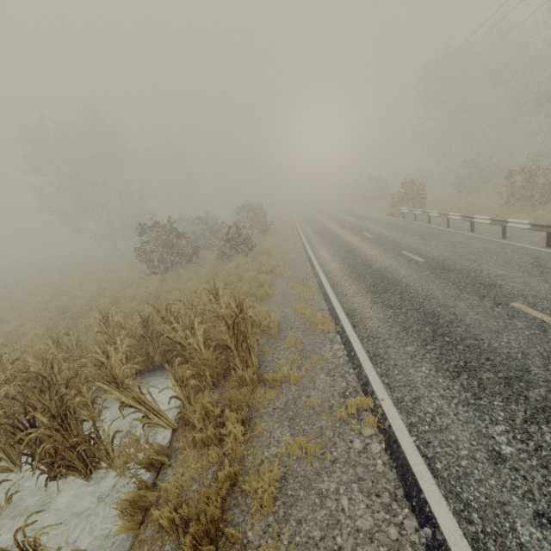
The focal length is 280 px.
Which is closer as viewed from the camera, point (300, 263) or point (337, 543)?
point (337, 543)

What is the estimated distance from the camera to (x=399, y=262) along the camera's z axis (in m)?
10.5

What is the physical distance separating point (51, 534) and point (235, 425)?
316 centimetres

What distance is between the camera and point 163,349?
769 centimetres

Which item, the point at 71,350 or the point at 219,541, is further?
the point at 71,350

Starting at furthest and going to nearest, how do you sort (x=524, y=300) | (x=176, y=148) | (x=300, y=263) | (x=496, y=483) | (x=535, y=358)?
(x=176, y=148)
(x=300, y=263)
(x=524, y=300)
(x=535, y=358)
(x=496, y=483)

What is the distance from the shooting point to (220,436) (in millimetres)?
4492

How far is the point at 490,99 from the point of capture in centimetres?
3303

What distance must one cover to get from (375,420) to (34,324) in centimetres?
1444

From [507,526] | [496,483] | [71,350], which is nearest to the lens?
[507,526]

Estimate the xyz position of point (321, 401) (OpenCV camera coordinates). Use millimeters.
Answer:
(813, 2226, 4863)

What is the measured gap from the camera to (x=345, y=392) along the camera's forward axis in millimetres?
4945

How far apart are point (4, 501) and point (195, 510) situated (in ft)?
12.2

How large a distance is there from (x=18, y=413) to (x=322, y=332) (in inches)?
258

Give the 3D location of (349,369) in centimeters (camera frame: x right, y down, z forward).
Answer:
(146, 188, 548)

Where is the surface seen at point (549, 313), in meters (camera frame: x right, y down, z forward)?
(5.51, 0.77, 5.54)

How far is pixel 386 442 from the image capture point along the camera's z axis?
3.81 meters

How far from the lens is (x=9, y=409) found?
533 cm

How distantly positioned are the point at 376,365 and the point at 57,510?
5852 millimetres

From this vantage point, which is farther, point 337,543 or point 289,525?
point 289,525

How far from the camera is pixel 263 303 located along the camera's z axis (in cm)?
992

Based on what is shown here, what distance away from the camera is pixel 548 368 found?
422cm
